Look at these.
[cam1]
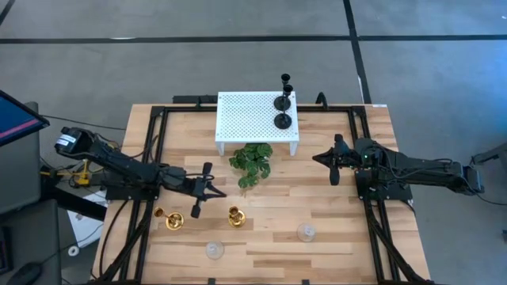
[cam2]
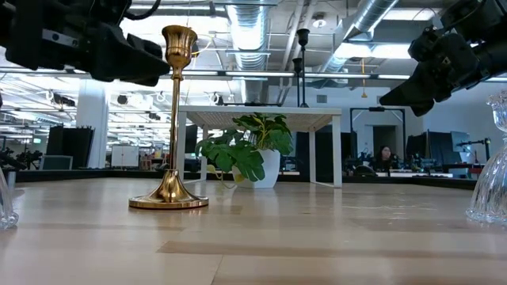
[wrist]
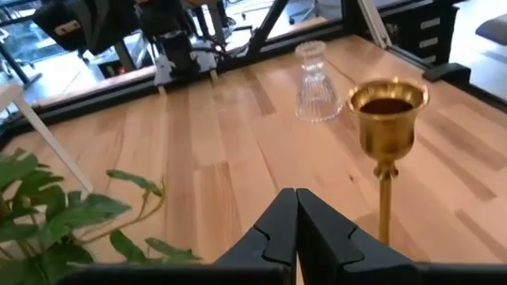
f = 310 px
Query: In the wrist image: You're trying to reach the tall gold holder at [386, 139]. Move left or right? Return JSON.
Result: {"estimate": "right"}
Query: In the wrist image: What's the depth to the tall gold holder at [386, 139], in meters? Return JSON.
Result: {"estimate_m": 0.134}
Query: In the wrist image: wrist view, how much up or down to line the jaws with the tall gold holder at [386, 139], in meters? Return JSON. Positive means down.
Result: {"down_m": -0.015}
